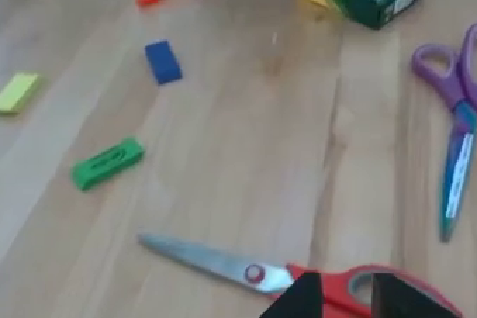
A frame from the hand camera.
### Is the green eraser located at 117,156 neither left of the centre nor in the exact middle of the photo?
No.

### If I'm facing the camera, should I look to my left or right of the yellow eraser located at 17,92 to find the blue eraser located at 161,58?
Left.

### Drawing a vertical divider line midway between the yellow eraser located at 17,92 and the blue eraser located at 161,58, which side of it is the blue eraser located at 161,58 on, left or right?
Right.

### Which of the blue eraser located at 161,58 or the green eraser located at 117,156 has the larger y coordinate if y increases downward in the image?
The green eraser.

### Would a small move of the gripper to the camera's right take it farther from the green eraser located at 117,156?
Yes.

